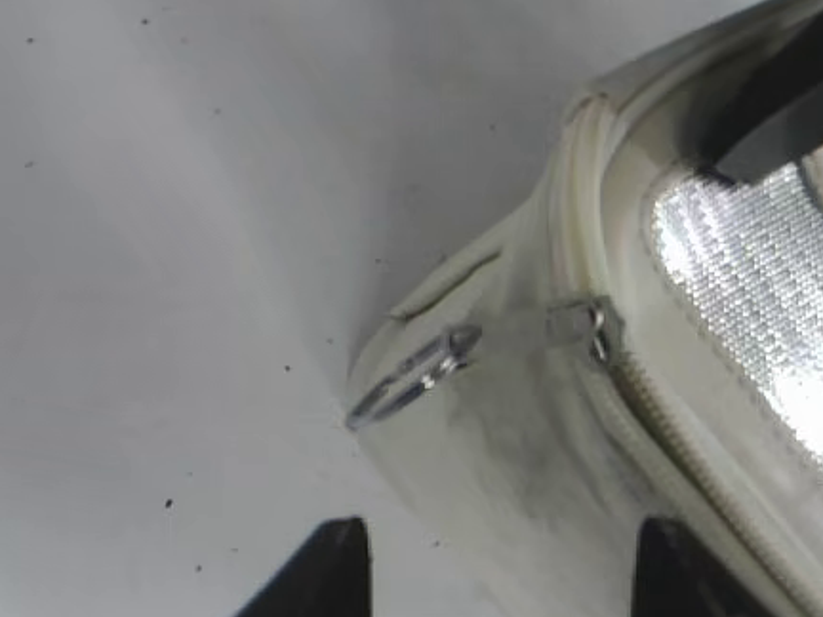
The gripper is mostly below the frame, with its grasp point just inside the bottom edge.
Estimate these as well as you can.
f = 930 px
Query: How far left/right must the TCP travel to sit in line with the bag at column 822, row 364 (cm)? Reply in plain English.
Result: The lateral offset of the bag at column 822, row 364 from the gripper fingertips is 5.8 centimeters right.
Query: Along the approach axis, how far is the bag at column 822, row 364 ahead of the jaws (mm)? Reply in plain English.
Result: For the fingertips to be even with the bag at column 822, row 364, the arm must advance 58 millimeters.
